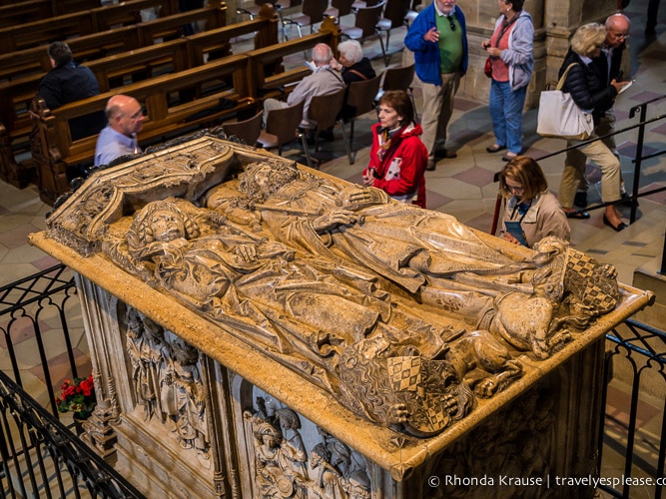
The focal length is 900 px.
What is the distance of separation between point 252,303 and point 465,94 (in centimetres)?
610

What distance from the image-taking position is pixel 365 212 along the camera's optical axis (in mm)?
4053

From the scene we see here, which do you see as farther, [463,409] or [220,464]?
[220,464]

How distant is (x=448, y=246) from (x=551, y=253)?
44 centimetres

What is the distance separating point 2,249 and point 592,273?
4825mm

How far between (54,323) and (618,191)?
3.86m

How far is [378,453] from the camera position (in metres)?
2.79

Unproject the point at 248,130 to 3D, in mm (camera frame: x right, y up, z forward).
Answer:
(-653, 918, 6925)

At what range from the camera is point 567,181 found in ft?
20.7

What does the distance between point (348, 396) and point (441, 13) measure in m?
4.84

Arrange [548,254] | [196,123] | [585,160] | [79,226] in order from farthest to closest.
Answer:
[196,123], [585,160], [79,226], [548,254]

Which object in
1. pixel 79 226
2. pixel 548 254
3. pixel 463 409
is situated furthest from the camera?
pixel 79 226

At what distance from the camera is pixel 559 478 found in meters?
3.81

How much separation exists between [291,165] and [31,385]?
210 cm

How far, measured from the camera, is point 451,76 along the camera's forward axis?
7.41 meters

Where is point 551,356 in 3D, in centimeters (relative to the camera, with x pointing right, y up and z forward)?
(77, -38, 318)

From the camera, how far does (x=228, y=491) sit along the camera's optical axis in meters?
4.03

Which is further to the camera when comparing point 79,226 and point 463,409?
point 79,226

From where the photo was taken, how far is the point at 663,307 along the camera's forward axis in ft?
16.5

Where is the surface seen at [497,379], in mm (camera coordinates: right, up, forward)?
(557, -441, 3056)

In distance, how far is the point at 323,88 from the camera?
7351 mm

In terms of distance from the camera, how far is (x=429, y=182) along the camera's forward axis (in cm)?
725

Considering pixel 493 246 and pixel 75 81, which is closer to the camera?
pixel 493 246
